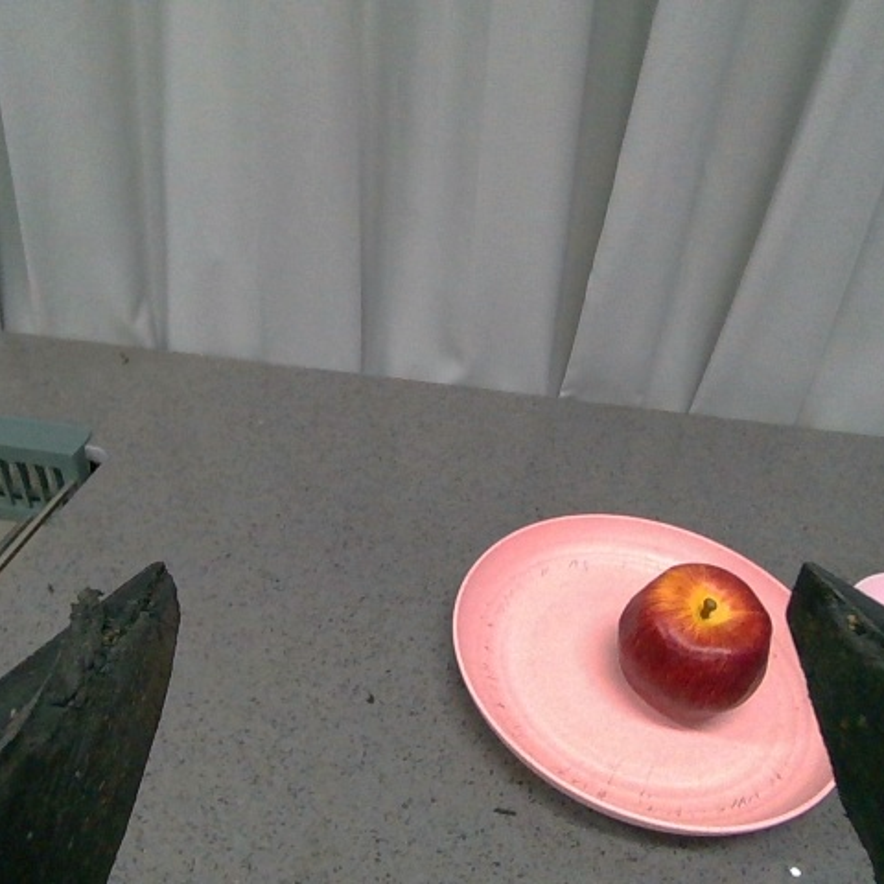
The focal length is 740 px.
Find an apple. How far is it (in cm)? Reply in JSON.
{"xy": [697, 627], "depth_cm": 38.1}
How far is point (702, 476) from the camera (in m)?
0.632
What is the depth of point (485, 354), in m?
0.715
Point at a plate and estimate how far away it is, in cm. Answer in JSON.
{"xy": [546, 593], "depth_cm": 49.0}
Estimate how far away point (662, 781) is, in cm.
38.3
